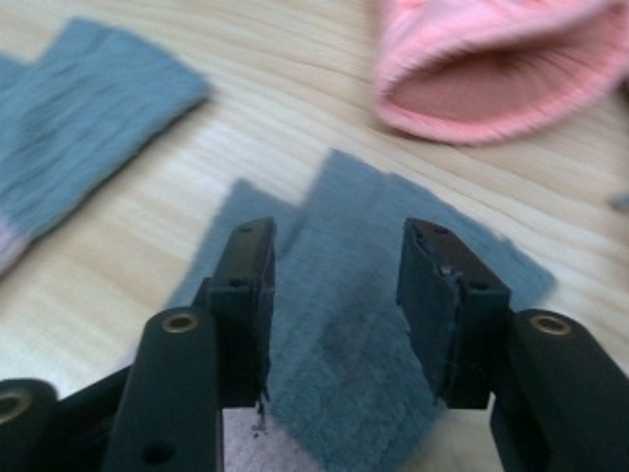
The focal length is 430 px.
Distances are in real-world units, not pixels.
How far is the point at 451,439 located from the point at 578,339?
86mm

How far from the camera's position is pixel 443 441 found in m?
0.13

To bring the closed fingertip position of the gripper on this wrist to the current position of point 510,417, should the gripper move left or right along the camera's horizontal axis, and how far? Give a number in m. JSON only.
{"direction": "right", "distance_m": 0.026}

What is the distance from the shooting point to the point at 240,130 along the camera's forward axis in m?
0.19

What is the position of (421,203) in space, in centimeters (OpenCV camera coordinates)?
(4.3, -1.3, 17.4)

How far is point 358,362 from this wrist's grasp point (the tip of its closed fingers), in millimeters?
42

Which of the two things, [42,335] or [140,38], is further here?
[140,38]

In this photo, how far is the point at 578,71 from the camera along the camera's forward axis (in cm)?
17.1

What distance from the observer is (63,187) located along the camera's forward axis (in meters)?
0.17

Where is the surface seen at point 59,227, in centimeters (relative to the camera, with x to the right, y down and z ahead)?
(-10.5, -0.4, 17.1)

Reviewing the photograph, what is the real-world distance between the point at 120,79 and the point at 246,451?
0.17 m

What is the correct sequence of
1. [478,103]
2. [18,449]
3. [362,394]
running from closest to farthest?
[18,449] → [362,394] → [478,103]

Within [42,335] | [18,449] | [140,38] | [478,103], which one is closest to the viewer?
[18,449]

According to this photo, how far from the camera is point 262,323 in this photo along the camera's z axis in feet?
0.26

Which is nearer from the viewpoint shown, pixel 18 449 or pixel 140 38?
pixel 18 449

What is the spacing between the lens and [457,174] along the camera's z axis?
0.18m

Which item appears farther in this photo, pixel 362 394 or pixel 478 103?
pixel 478 103

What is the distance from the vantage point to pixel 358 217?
0.17 metres

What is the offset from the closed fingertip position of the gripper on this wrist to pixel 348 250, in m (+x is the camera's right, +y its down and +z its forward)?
(0.009, -0.001, 0.053)

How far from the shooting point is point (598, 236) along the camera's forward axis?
16.9cm

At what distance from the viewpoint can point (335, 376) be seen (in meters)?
0.13

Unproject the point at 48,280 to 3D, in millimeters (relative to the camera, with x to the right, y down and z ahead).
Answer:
(-104, 17, 162)

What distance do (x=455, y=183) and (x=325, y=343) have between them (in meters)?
0.09

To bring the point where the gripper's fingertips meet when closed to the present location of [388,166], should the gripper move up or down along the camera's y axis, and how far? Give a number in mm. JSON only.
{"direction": "up", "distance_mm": 36}

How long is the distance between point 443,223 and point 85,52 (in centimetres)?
18.4

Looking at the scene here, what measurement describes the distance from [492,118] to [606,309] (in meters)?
0.08

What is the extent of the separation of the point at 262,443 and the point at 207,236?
0.08m
